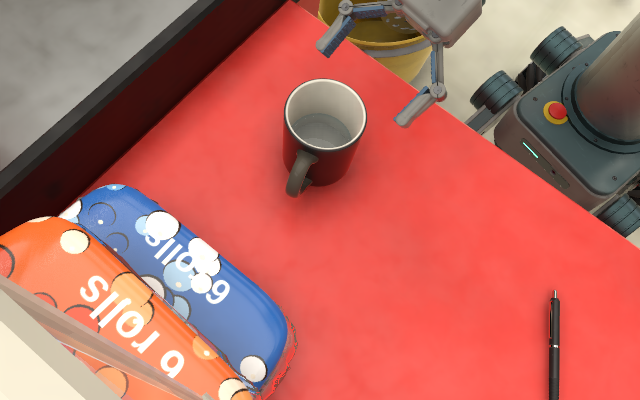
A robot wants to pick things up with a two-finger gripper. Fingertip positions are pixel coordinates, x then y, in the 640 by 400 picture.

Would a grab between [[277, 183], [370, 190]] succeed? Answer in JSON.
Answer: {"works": false, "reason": "off_balance"}

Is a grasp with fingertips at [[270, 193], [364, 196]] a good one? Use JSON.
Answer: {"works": false, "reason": "slips"}

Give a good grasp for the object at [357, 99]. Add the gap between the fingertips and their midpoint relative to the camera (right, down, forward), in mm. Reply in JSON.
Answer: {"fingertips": [[277, 141], [367, 142]], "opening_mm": 90, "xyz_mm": [3, -58, 574]}

